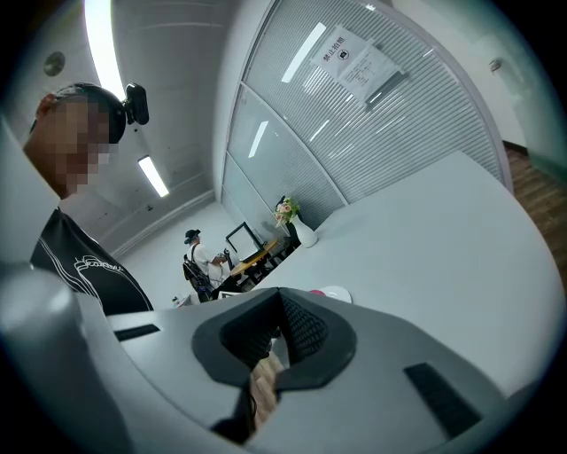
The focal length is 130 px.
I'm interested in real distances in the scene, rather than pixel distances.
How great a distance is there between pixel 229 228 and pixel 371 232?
4.020 metres

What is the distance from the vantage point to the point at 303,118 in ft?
2.950

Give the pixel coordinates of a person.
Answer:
(193, 258)

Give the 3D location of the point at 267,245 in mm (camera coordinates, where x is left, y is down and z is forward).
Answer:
(269, 351, 2237)

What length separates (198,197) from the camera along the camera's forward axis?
3.496 metres

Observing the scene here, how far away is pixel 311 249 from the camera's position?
2.452 ft

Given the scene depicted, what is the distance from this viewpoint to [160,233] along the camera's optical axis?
3.196 meters

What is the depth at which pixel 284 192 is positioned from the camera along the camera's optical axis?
5.191 feet

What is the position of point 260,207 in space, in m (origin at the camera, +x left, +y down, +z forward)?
(0.387, -0.278, 2.222)

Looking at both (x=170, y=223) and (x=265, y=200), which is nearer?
(x=265, y=200)

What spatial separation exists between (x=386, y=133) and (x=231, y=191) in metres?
2.804

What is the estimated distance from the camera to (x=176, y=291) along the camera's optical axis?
9.635 feet

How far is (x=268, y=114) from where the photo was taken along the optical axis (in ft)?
3.549

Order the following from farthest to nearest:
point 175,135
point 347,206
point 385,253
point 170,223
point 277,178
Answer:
point 170,223, point 175,135, point 277,178, point 347,206, point 385,253

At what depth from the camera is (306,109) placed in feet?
2.737

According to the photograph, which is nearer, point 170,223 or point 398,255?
point 398,255

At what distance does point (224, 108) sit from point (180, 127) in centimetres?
155.0

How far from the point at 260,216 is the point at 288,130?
1579mm
